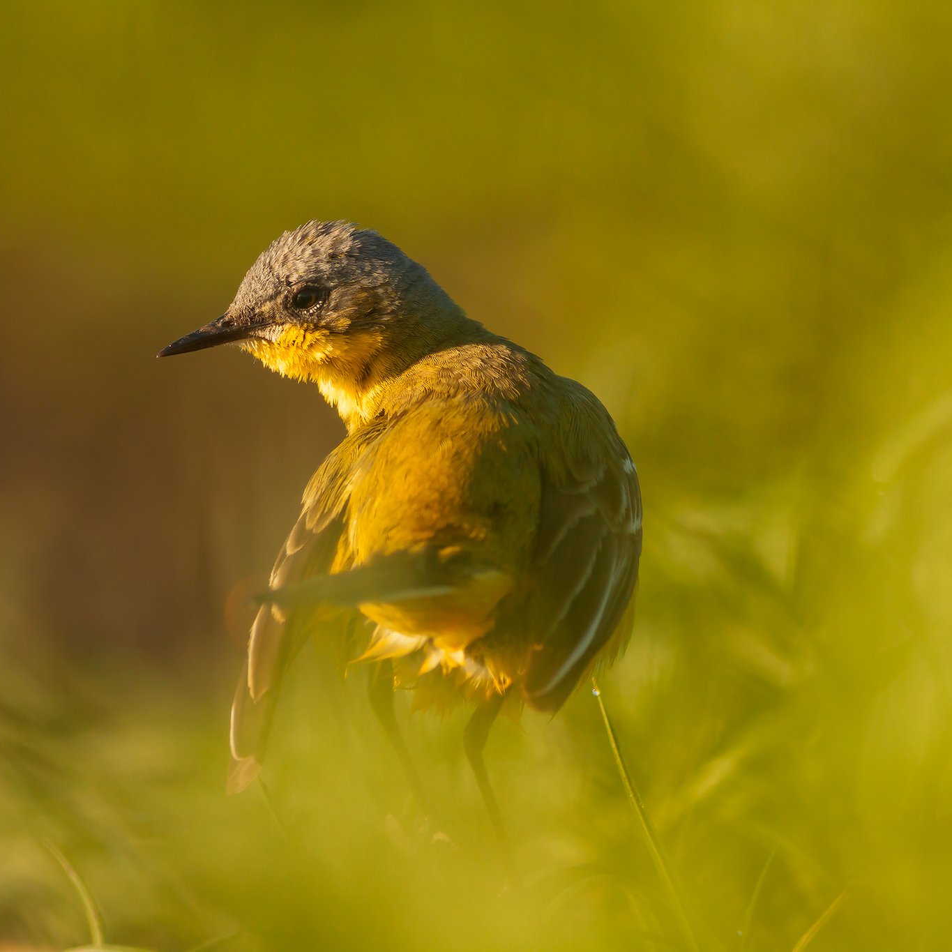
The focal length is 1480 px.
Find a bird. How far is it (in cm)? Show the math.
Position in the image: (428, 500)
Edge pixels: (330, 222), (505, 842)
Span in pixels = √((505 - 330)² + (842 - 222)²) = 644 px
True span ≈ 7.8 cm
Depth = focal length · true span / span in pixels = 1480 · 7.8 / 644 = 17.9 cm
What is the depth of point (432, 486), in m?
0.170
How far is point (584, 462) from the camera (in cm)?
18.4
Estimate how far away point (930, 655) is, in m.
0.108
